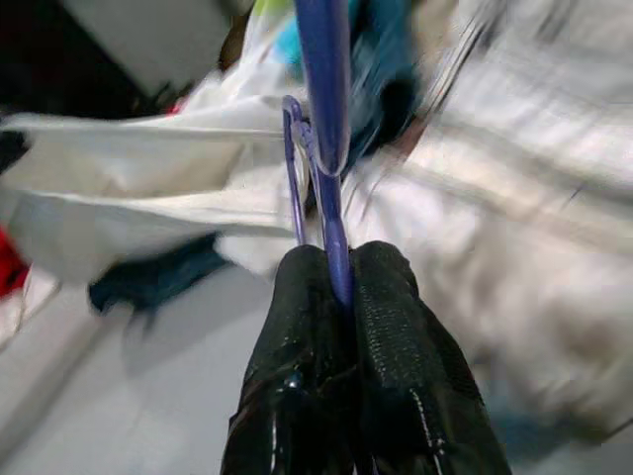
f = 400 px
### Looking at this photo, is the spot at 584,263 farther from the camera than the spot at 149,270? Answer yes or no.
no

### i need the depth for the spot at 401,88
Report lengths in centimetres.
23.0 centimetres

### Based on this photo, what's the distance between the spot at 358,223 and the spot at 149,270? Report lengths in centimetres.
19.6 centimetres

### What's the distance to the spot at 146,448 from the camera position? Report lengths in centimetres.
23.2 centimetres

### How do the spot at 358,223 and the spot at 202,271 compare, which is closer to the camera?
the spot at 358,223

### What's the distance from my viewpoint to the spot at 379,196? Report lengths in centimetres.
23.3 centimetres

